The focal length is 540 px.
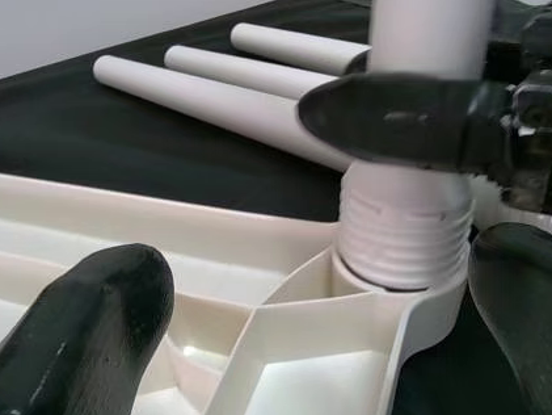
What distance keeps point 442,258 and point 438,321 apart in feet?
0.095

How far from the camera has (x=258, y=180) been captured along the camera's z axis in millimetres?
338

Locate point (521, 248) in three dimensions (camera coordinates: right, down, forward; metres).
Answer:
(0.040, 0.007, 0.086)

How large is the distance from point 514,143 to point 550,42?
28mm

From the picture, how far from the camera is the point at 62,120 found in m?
0.431

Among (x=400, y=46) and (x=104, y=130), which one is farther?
(x=104, y=130)

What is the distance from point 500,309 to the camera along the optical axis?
9.3 centimetres

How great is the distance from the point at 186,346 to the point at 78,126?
25.8cm

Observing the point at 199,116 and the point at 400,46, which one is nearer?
the point at 400,46

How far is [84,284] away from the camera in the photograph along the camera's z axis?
7.8 cm

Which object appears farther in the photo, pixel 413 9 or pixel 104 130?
pixel 104 130

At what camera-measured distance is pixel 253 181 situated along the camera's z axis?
0.338 m

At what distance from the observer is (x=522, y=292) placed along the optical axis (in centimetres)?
8.5

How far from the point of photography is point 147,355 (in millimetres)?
92

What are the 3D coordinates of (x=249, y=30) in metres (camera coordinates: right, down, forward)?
(-0.024, -0.162, 0.486)

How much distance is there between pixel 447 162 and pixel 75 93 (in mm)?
398

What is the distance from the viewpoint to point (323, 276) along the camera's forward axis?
229 mm
